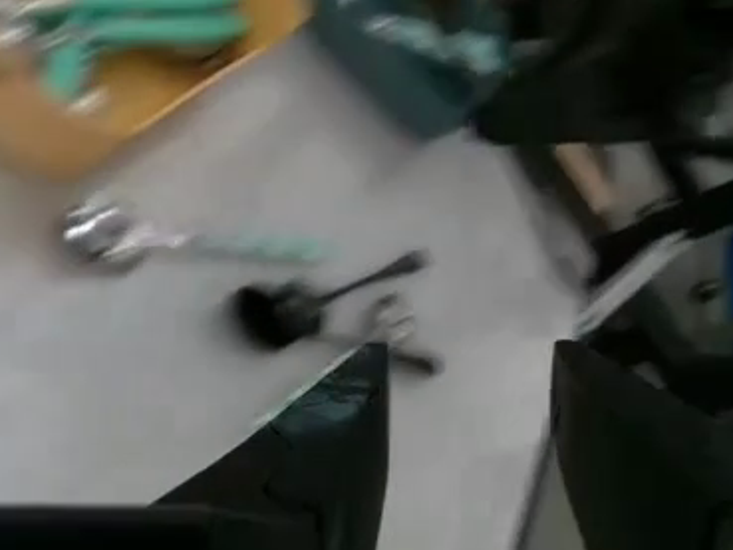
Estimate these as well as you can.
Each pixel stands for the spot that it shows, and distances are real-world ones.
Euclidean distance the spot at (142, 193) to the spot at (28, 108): 10.1cm
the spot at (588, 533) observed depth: 8.6cm
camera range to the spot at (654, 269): 69.8cm
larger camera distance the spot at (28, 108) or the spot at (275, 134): the spot at (275, 134)
